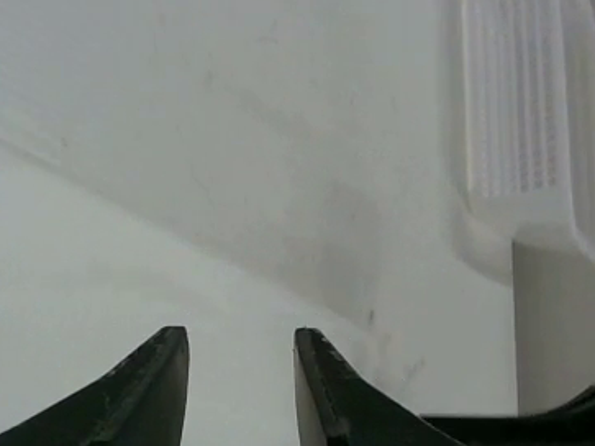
Measured from the camera, the farther of pixel x=249, y=415 and pixel x=400, y=279 is pixel x=400, y=279.
Pixel x=400, y=279 lies at a distance from pixel x=304, y=59 of about 20 cm.
Looking through the camera, pixel x=387, y=82 is about 54 cm away.
From pixel x=582, y=387 to pixel x=387, y=82 it is 48 cm.
Pixel x=304, y=59 and pixel x=582, y=387 differ in depth, and the closer of them is pixel x=304, y=59.
Pixel x=22, y=209 sits 24 cm from the camera.
The distance separating pixel x=249, y=415 and pixel x=138, y=25 is roughly 21 cm.
